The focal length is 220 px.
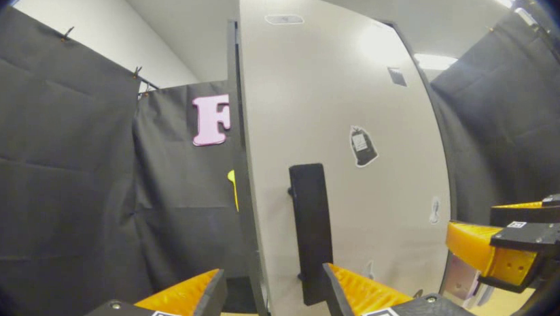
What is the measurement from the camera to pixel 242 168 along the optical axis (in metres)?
0.311

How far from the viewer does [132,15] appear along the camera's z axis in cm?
127.7

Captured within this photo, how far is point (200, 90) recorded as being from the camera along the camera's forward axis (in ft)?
3.734

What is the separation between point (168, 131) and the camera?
3.342ft

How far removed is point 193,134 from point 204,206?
1.371ft

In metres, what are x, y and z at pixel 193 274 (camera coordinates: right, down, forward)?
(-0.381, 0.596, 0.792)

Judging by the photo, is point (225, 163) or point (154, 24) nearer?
point (225, 163)

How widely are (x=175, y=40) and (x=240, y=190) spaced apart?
2493 millimetres

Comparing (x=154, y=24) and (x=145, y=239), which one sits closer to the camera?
(x=145, y=239)

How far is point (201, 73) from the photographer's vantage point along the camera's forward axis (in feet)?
8.728

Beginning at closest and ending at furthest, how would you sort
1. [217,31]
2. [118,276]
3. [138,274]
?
1. [118,276]
2. [138,274]
3. [217,31]

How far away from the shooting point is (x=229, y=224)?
88.6 centimetres

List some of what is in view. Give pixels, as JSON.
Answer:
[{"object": "grey cabinet door", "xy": [349, 193]}]

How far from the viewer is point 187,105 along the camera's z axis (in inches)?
43.06

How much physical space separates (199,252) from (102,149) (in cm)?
68.7

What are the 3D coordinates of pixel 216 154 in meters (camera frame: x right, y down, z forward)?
(-0.306, -0.020, 1.013)

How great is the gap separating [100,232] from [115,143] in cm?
48.3

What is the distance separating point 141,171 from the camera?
0.904 m
